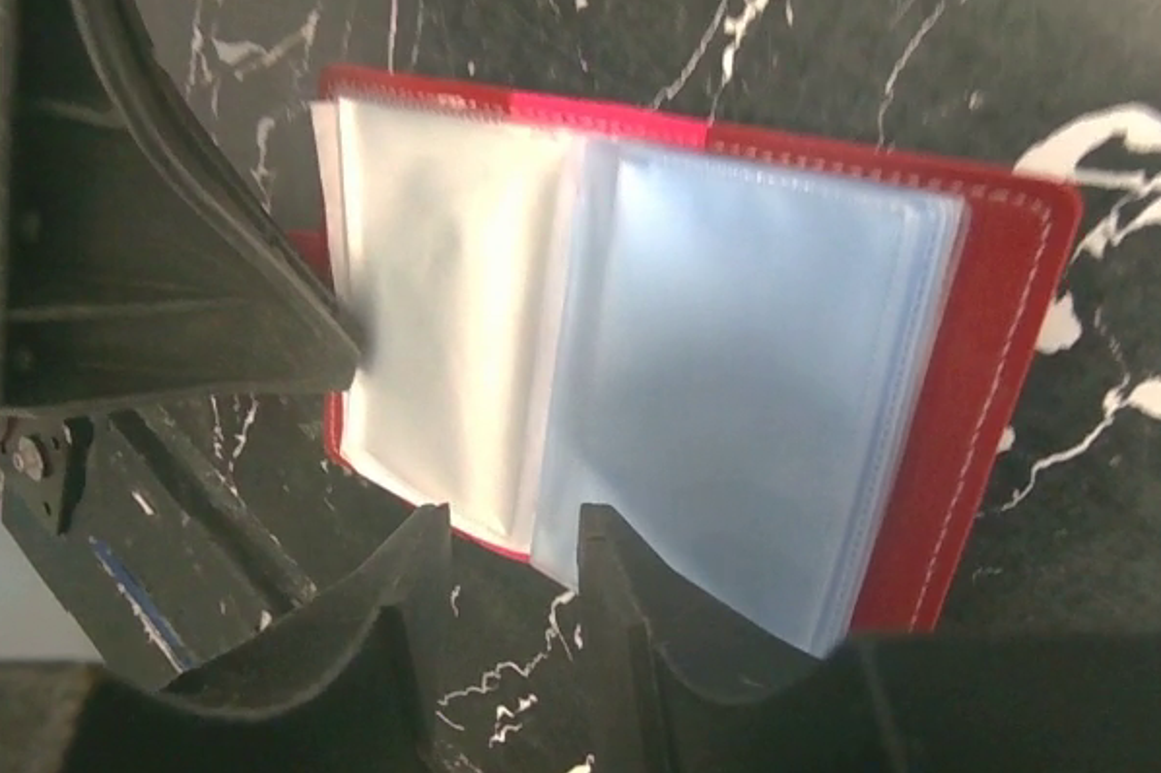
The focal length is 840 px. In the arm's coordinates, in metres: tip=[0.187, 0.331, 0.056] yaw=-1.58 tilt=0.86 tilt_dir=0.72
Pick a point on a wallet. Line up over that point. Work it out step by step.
Wallet: pixel (696, 315)
Going straight down, the gripper lands at: (612, 469)
Offset right in the image ~ 0.018 m
Offset up in the image ~ 0.034 m
Image right, in the arm's axes = (cos(yaw), sin(yaw)) = (cos(-1.58), sin(-1.58)) = (-0.009, -1.000)
Image up, in the arm's axes = (-sin(yaw), cos(yaw)) = (1.000, -0.009)
Move = offset right * image right + offset up * image up = 0.018 * (-0.009, -1.000) + 0.034 * (1.000, -0.009) = (0.034, -0.018) m
Goal = tip + move = (0.187, 0.331) + (0.034, -0.018) = (0.221, 0.313) m
Length of the move = sqrt(0.034**2 + (-0.018)**2) = 0.038 m
Already lined up (within 0.02 m)? 0.038 >= 0.02, so no
